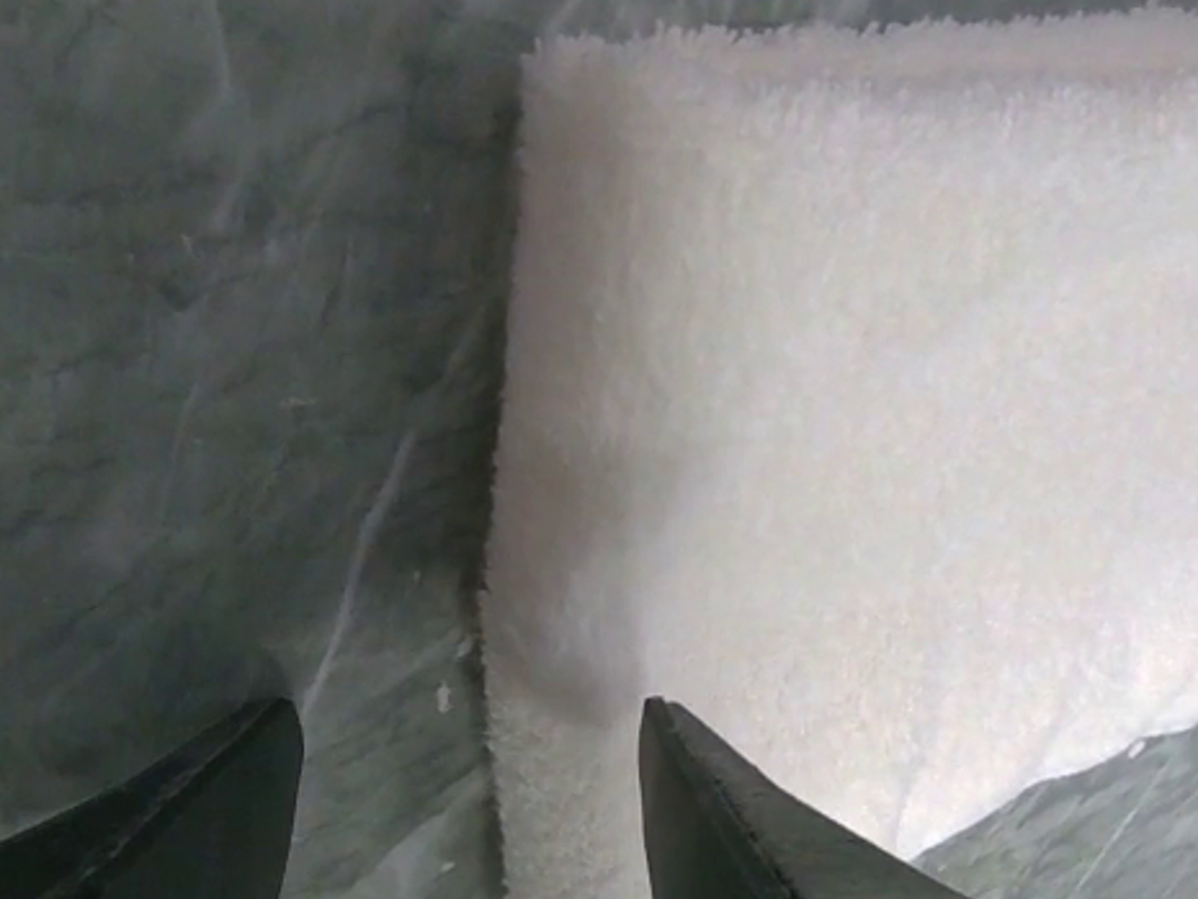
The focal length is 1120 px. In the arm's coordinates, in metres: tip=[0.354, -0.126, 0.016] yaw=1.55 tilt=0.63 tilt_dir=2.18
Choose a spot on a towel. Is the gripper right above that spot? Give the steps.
Towel: at (1052, 328)
Going straight down, the gripper lands at: (415, 664)
Offset right in the picture ≈ 0.101 m
Offset up in the picture ≈ 0.038 m
Picture right, in the arm's axes = (cos(yaw), sin(yaw)) = (cos(1.55), sin(1.55)) = (0.021, 1.000)
Picture up, in the arm's axes = (-sin(yaw), cos(yaw)) = (-1.000, 0.021)
Move = offset right · picture right + offset up · picture up = 0.101 · (0.021, 1.000) + 0.038 · (-1.000, 0.021) = (-0.036, 0.102) m
Goal = tip + move = (0.354, -0.126) + (-0.036, 0.102) = (0.318, -0.024) m
Length of the move = √((-0.036)² + 0.102²) = 0.108 m
Lined up (within 0.02 m)? 0.108 ≥ 0.02, so no
